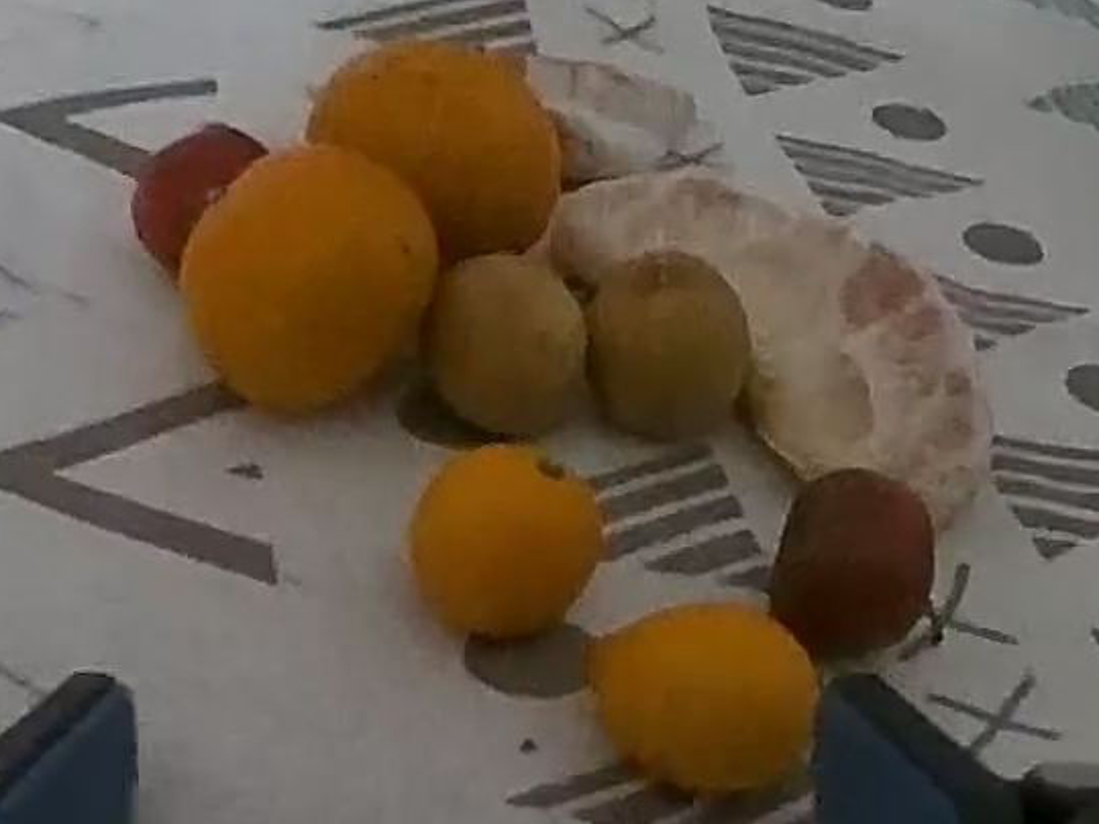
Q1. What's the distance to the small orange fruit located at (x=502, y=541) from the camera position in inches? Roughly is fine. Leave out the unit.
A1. 7

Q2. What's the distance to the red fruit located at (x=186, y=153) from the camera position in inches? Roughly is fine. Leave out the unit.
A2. 10

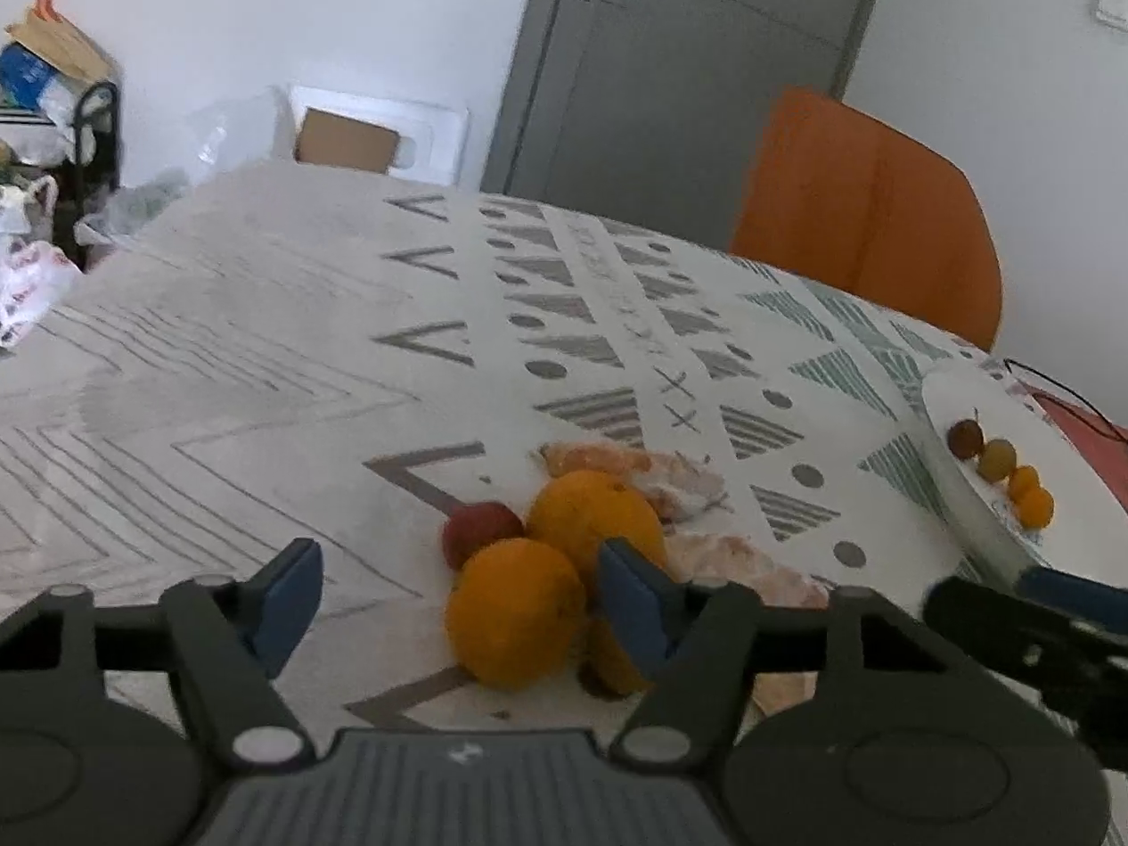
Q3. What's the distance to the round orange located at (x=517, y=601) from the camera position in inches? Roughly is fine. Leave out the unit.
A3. 6

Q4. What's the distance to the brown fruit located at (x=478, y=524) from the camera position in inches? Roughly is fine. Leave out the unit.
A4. 8

